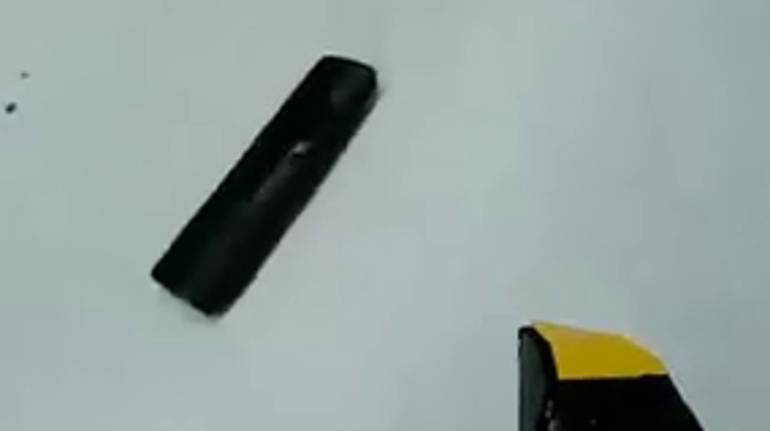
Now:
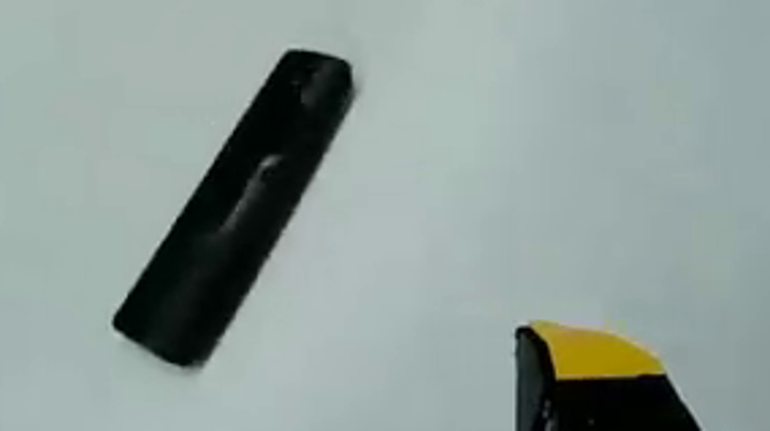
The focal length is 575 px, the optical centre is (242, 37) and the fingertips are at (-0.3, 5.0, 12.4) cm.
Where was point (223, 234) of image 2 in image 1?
[255, 204]
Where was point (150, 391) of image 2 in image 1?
[175, 341]
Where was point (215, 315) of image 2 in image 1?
[239, 275]
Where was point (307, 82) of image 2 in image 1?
[338, 84]
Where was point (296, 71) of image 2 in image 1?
[329, 74]
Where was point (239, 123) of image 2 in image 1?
[276, 114]
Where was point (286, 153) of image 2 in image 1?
[314, 141]
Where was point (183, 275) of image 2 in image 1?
[216, 238]
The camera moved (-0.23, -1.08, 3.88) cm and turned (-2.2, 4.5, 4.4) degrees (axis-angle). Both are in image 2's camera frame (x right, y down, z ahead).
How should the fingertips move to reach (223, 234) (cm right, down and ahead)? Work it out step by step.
Match in image 1: (255, 204)
Lens distortion: small
Corrected for the turn = (255, 204) rotated by (2.2, -4.5, -4.4) degrees = (222, 181)
Shift in y = 181 - 234 = -53 px
Pixels from centre = 181 - 37 = 144 px
Depth = (focal length * move down - pixels from centre * move ahead) / shift = (575 * (-1.08) - 144 * 3.88) / (-53) = (-621 - 558.72) / (-53) = -1179.72 / (-53) = 22.3 cm
Right of the camera ~ -0.8 cm
Down from the camera ~ 8.0 cm
From the fingertips = (right, down, depth) - fingertips = (-0.8, 8.0, 22.3) - (-0.3, 5.0, 12.4) = (-0.5, 3.0, 9.9) cm
If I closed now, would that point be between the fingertips? no
